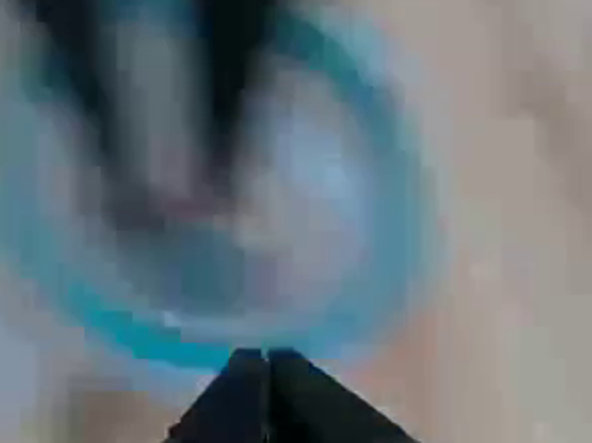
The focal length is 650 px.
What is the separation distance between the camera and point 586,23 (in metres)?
0.333

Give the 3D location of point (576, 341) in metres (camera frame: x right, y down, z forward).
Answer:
(0.100, 0.044, 0.245)

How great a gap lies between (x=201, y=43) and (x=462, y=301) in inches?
5.90

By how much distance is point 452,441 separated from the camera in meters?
0.215

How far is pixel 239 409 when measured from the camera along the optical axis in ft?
0.256

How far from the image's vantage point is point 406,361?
0.735ft

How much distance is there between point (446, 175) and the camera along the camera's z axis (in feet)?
0.875

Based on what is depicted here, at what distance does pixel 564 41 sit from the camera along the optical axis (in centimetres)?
32.3

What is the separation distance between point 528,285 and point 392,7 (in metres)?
0.138

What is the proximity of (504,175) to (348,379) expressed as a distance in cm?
11.3

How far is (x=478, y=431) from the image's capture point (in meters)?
0.219

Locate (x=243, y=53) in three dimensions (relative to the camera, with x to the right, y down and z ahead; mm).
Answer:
(-11, -33, 133)

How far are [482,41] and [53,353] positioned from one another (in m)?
0.230

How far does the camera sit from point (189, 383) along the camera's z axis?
0.201 meters

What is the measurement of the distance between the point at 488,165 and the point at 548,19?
98mm

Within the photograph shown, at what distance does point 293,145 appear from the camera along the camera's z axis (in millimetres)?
254

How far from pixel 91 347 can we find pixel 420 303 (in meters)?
0.115

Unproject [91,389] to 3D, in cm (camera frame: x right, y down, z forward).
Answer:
(-6.4, 5.3, 19.3)
